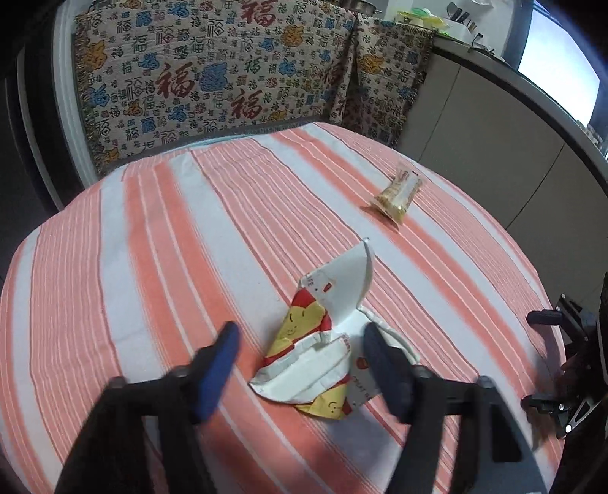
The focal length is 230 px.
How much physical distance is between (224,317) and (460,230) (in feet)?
0.829

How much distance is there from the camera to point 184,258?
5.49 inches

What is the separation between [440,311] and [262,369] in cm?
13.4

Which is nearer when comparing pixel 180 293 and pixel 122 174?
pixel 180 293

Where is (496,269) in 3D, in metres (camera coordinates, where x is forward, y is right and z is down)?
(0.194, 0.223, 0.008)

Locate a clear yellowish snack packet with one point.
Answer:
(399,192)

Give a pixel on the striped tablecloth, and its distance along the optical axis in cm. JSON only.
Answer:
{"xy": [152, 266], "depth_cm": 13.1}

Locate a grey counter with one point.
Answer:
(494, 132)

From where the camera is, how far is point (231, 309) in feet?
0.413

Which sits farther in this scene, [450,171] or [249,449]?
[450,171]

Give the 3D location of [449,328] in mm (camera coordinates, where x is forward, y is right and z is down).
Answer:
(142, 110, 49)

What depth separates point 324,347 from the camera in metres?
0.110

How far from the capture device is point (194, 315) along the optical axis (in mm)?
119

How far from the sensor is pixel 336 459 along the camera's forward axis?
8.5 cm

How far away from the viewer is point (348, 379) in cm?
10.1

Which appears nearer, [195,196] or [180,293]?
[180,293]

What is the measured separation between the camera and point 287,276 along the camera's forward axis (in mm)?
147

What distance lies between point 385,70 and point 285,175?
79.5 centimetres

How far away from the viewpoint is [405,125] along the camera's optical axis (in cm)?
70.2

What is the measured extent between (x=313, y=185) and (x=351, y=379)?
0.170 meters
